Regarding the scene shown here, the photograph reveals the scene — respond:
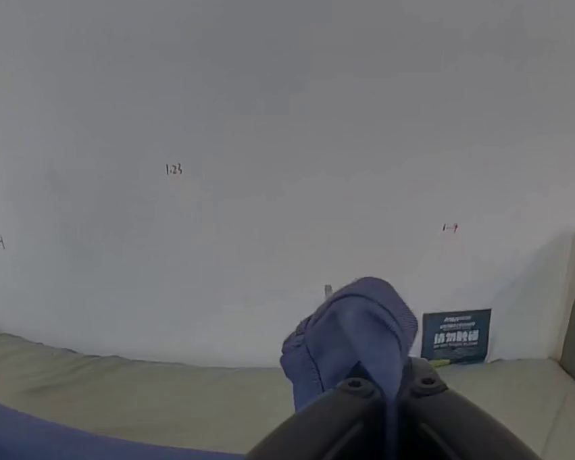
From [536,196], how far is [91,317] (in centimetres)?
118.5

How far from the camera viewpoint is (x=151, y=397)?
79.7 centimetres

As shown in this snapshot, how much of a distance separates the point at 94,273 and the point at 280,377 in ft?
1.76

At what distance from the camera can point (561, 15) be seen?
0.61 meters

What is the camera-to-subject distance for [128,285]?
3.085 ft

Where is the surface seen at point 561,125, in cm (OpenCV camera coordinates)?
(61.0, -23.6, 68.7)

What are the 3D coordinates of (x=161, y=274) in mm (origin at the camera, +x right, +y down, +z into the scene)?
(-310, 108, 917)

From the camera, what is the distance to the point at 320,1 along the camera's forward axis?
695 millimetres

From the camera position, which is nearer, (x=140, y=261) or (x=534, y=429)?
(x=534, y=429)

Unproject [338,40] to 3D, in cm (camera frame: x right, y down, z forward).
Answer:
(8.7, -38.4, 71.4)

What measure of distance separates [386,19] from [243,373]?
85.2 centimetres

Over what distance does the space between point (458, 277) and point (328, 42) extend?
1.982 ft

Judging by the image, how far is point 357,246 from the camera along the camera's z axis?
0.84 meters

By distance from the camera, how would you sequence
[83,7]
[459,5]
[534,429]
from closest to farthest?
[534,429]
[459,5]
[83,7]

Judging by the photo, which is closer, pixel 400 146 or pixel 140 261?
pixel 400 146

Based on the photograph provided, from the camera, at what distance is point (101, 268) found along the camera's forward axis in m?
0.94

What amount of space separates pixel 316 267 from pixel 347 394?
2.539 feet

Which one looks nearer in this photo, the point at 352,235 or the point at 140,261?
the point at 352,235

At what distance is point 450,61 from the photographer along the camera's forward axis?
2.267ft

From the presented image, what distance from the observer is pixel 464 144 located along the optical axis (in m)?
0.74

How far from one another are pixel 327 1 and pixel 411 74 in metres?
0.23

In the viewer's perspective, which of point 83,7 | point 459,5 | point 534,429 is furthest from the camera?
point 83,7

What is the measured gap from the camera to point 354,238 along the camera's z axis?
0.83 m
